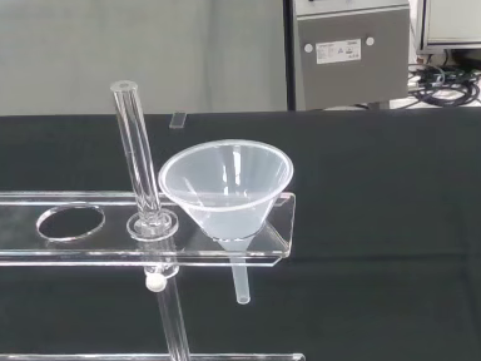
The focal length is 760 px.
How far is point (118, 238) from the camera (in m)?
0.523
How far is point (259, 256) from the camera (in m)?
0.509
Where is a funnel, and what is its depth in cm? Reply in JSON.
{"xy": [226, 183], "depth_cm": 54.1}
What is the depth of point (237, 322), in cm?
73.1
